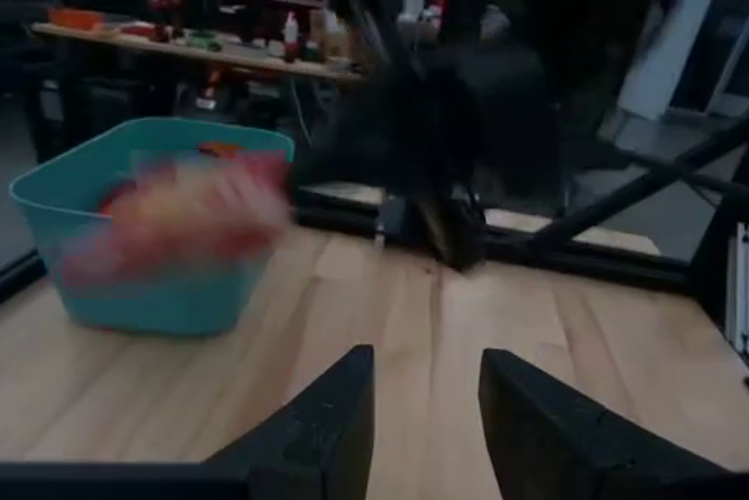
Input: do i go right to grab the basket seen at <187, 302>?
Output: nope
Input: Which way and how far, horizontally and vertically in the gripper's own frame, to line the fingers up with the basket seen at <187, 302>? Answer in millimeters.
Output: It's 178 millimeters left and 100 millimeters down in the gripper's frame.
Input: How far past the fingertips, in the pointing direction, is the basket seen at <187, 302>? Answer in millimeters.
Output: 288 millimeters or so.
